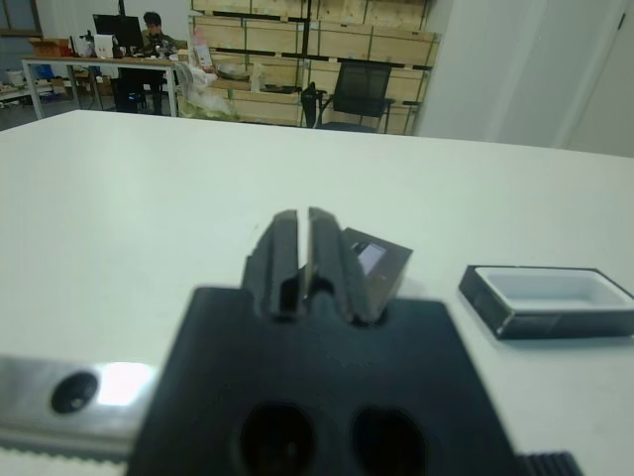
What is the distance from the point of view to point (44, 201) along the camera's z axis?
27.8 centimetres

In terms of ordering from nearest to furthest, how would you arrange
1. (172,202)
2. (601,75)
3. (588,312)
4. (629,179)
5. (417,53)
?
(588,312), (172,202), (629,179), (601,75), (417,53)

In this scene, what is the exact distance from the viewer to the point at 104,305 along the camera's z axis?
17.3 cm

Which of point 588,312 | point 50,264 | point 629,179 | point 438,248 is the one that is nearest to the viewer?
point 588,312

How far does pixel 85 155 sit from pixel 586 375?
1.808 ft

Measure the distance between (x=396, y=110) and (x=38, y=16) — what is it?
160.43 inches

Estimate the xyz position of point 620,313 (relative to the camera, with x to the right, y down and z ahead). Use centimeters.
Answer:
(19.4, 4.5, 17.0)

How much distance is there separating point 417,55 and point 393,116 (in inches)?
20.52

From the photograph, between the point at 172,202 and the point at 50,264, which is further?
the point at 172,202

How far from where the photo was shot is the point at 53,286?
0.603ft

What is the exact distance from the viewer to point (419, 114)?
2703mm

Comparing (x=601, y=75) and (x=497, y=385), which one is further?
(x=601, y=75)

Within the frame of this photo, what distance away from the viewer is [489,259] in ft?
0.81

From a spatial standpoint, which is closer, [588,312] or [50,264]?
[588,312]

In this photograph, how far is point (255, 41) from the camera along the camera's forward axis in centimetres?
254.9

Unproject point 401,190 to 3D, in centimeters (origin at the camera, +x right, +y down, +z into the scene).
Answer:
(12.9, -6.2, 37.1)

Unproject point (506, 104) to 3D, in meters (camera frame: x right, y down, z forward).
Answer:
(1.544, -1.008, 2.166)

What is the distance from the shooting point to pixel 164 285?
0.19m

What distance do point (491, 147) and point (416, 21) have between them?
2.82m

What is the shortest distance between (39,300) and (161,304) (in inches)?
2.85

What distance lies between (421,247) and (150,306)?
0.702ft

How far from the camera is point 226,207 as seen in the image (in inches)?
11.58

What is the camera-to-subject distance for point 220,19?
248.7 cm
